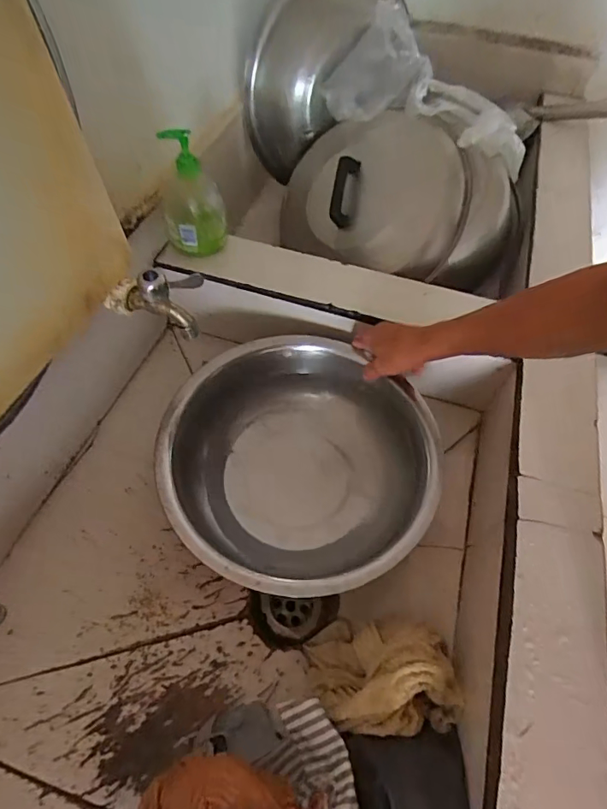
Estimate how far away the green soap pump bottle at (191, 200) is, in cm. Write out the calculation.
Endpoints: (179, 128), (202, 257)
Physical span ≈ 18.1 cm
Span in the image = √((202 − 179)² + (257 − 128)²) = 131 px
Focal length ≈ 480 px
Distance = focal length × physical span / span in the image = 480 × 18.1 / 131 = 66.3 cm
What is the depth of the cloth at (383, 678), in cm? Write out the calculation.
Endpoints: (308, 679), (458, 679)
Physical span ≈ 15.4 cm
Span in the image = 458 − 308 = 150 px
Distance = focal length × physical span / span in the image = 480 × 15.4 / 150 = 49.3 cm
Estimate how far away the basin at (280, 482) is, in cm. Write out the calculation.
Endpoints: (155, 466), (440, 466)
Physical span ≈ 37.2 cm
Span in the image = 440 − 155 = 285 px
Distance = focal length × physical span / span in the image = 480 × 37.2 / 285 = 62.7 cm
